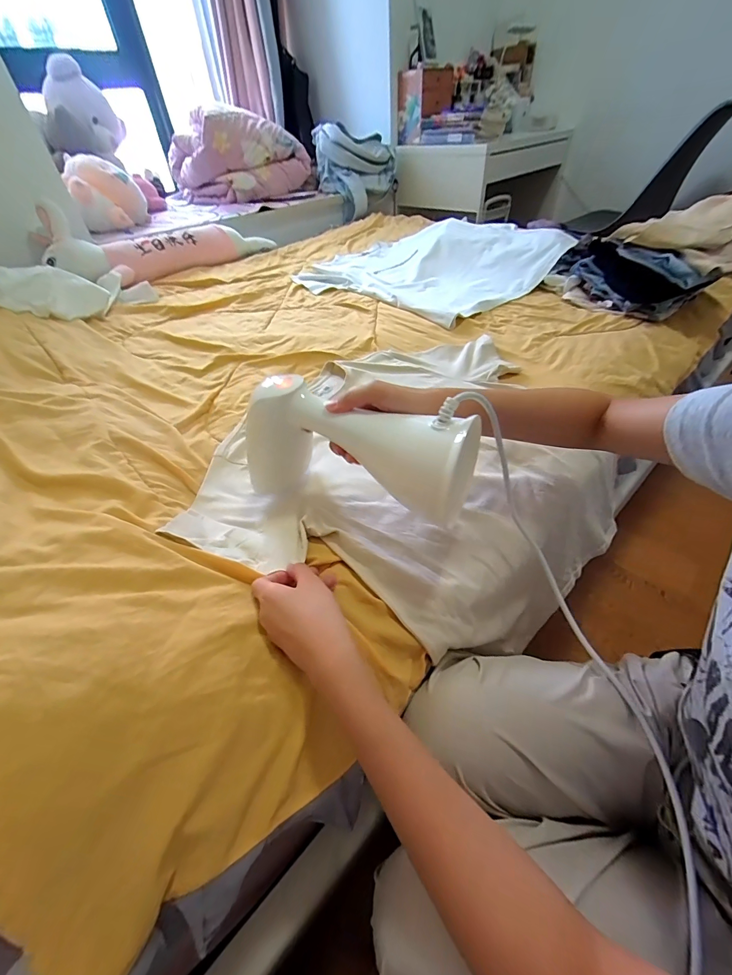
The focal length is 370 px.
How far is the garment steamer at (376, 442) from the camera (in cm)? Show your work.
Edge pixels: (245, 429), (474, 469)
True size ≈ 27.1 cm
Size in the image = √((474 - 245)² + (469 - 429)²) = 232 px
Depth = focal length × true size / size in the image = 370 × 27.1 / 232 = 43.2 cm
